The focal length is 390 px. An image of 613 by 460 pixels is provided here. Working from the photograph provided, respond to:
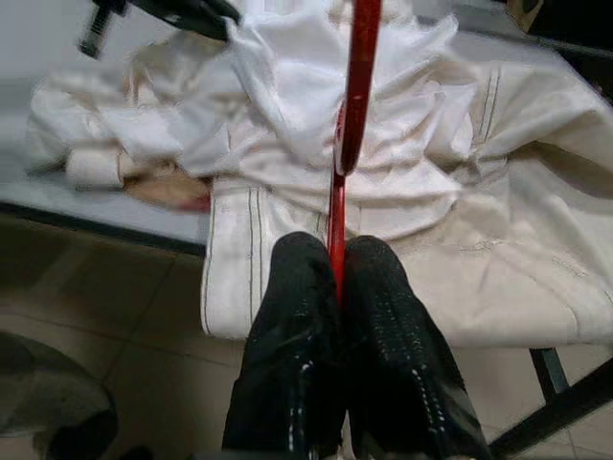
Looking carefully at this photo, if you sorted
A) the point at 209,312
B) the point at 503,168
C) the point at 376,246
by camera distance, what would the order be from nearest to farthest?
the point at 376,246, the point at 209,312, the point at 503,168

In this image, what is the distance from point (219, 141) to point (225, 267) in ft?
0.31

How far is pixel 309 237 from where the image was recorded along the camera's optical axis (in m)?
0.09

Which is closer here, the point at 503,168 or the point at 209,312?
the point at 209,312

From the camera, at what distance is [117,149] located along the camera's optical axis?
0.26 meters

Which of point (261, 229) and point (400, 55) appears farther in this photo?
point (400, 55)

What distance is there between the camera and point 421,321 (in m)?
0.06

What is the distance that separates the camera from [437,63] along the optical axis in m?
0.28

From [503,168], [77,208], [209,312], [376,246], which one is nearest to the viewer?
[376,246]

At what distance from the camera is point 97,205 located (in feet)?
0.82

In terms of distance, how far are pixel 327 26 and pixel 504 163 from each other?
17.3cm

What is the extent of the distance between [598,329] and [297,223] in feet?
0.59

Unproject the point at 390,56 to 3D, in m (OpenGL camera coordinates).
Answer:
(0.065, 0.133, -0.297)

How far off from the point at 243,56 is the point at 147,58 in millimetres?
69

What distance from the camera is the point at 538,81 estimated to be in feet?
0.97

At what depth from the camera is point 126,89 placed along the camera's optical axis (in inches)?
10.37

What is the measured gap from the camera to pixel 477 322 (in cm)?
20.6

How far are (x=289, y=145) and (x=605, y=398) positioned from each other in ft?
1.50

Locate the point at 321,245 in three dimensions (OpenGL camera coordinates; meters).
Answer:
(0.003, -0.004, -0.085)

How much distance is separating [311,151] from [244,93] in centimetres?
6.1

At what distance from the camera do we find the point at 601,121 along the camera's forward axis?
270mm

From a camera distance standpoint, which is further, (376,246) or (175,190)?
(175,190)

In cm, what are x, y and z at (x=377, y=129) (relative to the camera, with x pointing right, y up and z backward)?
(4.9, 6.7, -26.6)
